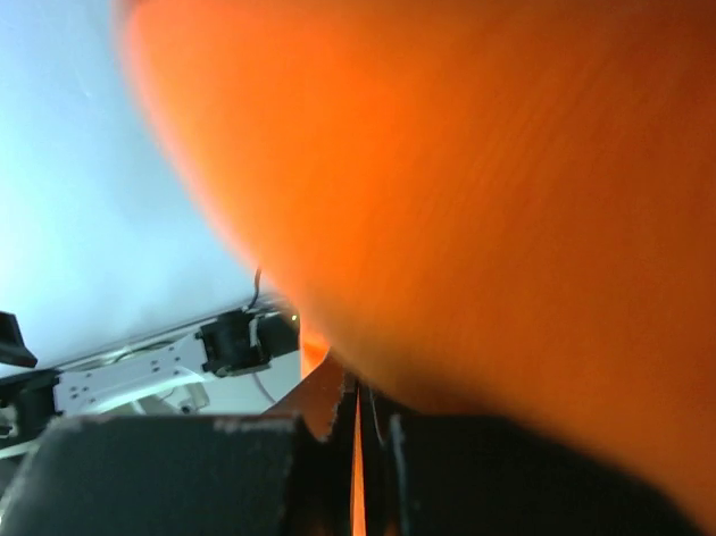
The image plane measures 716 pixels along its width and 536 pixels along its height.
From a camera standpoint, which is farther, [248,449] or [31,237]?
[31,237]

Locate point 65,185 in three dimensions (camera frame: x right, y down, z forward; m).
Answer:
(-0.476, -0.134, 0.725)

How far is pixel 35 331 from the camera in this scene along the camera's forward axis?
0.88m

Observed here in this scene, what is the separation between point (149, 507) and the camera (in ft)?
0.10

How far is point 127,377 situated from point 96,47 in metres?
0.45

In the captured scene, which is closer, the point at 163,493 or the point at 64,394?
the point at 163,493

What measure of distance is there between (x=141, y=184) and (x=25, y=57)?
0.23m

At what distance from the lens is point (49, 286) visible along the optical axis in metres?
0.83

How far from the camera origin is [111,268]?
85.6 cm

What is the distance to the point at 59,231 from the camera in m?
0.77

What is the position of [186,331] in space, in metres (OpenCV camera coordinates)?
(-0.386, 0.143, 1.006)

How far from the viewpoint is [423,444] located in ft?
0.11

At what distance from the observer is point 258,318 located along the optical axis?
652 millimetres

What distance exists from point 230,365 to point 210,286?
407 millimetres

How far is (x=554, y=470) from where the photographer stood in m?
0.03

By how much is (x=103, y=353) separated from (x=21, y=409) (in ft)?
1.46

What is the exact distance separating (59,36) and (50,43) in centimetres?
1.6

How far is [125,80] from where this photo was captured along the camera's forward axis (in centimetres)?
65.1

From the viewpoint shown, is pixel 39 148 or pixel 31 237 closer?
pixel 39 148

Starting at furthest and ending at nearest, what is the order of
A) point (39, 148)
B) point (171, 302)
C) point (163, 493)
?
1. point (171, 302)
2. point (39, 148)
3. point (163, 493)

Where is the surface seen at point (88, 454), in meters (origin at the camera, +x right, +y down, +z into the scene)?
(-0.020, 0.014, 0.032)

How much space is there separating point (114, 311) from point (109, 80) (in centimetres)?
47.9

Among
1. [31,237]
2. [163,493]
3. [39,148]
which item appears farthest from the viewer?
[31,237]
